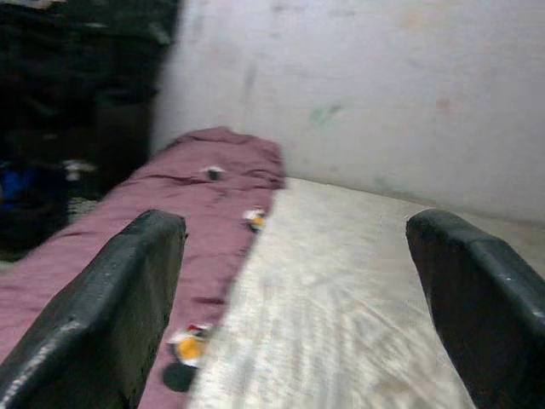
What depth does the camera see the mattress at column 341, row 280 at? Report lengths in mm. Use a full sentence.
Measured from the camera, the mattress at column 341, row 280 is 788 mm away.
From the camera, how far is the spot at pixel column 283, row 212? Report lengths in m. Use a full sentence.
The z-distance from the camera to the spot at pixel column 283, row 212 is 1.065 m.
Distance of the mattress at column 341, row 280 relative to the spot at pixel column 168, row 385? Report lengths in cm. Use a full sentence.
In the real scene, the spot at pixel column 168, row 385 and the mattress at column 341, row 280 are separated by 43.9 cm, point to point.
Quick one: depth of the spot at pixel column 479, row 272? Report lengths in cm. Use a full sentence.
Measured from the camera, the spot at pixel column 479, row 272 is 7.0 cm away.
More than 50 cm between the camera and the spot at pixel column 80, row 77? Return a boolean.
true
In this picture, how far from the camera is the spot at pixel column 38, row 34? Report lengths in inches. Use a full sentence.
The estimated depth of the spot at pixel column 38, row 34 from the camera is 37.4 in.
